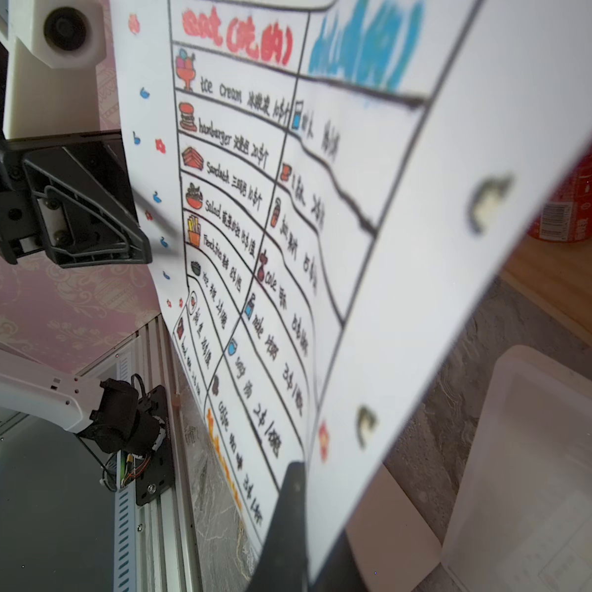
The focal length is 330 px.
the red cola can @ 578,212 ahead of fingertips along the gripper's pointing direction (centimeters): 18
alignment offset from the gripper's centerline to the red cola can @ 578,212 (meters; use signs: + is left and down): -0.20, -0.03
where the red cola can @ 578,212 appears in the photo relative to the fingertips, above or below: above
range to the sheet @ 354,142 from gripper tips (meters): 0.08
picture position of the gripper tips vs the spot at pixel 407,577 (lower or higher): higher
